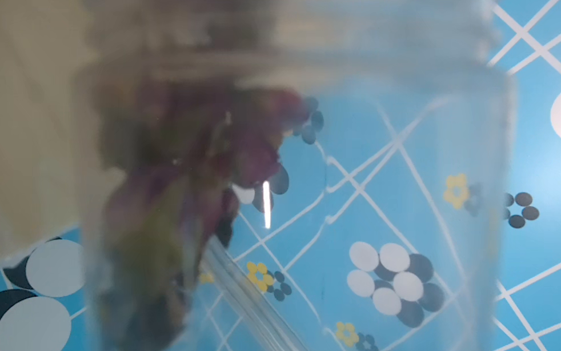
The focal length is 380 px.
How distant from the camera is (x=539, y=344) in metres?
0.432

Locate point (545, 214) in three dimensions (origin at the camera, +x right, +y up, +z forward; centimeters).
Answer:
(25.6, -3.4, 37.7)

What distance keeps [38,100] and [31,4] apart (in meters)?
0.044

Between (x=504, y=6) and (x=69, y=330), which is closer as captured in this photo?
(x=504, y=6)

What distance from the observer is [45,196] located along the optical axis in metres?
0.104

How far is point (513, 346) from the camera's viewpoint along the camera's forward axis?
446 mm

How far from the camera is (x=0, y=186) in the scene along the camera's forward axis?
0.309 ft

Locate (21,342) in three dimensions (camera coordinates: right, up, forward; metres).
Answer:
(-0.317, -0.190, 0.466)

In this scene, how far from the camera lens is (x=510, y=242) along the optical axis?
0.401 metres

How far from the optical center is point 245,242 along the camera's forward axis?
0.113 meters

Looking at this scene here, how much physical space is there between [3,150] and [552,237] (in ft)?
1.464

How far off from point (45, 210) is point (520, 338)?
50.0 cm

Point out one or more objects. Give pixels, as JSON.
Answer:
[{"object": "clear jar", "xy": [387, 184]}]

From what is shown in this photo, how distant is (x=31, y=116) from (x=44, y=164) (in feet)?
0.051

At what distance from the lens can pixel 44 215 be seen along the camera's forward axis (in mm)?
102

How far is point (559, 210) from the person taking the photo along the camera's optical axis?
1.214ft
